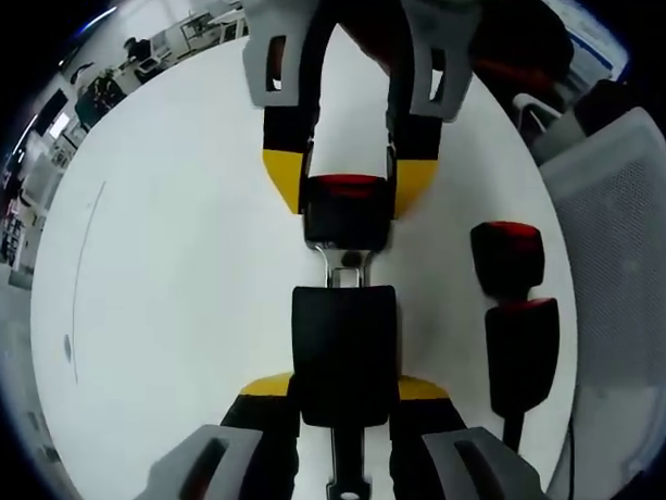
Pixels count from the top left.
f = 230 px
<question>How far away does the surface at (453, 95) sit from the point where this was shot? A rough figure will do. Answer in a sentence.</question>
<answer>In camera coordinates, the surface at (453, 95) has a depth of 8 centimetres.</answer>
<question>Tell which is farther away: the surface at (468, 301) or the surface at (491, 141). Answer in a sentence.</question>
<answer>Between the surface at (468, 301) and the surface at (491, 141), the more distant from the lens is the surface at (491, 141).</answer>
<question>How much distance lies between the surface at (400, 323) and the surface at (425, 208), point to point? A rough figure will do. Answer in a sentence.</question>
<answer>From the surface at (400, 323) to the surface at (425, 208) it is 8 centimetres.</answer>
